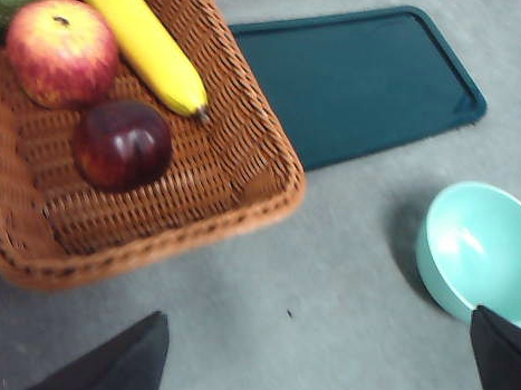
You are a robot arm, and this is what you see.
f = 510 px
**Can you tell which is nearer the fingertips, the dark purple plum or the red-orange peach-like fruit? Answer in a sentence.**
That would be the dark purple plum.

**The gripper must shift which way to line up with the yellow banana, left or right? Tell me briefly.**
Left, no doubt.

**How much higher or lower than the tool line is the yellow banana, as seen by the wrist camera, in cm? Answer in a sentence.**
Shift 6.6 centimetres up to line up.

